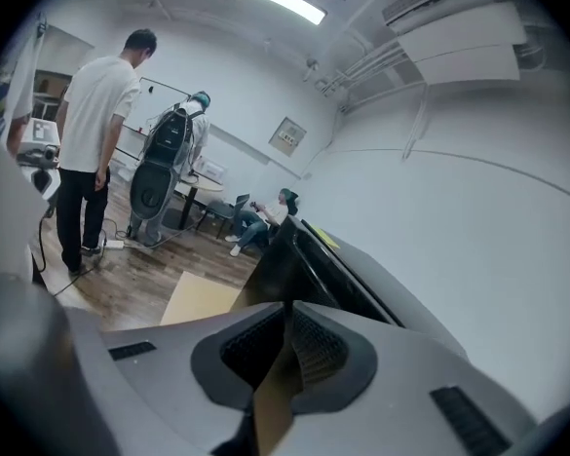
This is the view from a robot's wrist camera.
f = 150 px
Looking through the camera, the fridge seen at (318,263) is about 0.17m away.
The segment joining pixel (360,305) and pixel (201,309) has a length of 0.56m.
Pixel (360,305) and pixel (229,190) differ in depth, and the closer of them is pixel (360,305).
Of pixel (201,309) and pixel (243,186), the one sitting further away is pixel (243,186).
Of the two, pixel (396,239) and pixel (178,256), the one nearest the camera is pixel (396,239).
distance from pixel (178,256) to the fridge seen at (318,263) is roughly 1.81m
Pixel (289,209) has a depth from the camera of 2.48m.
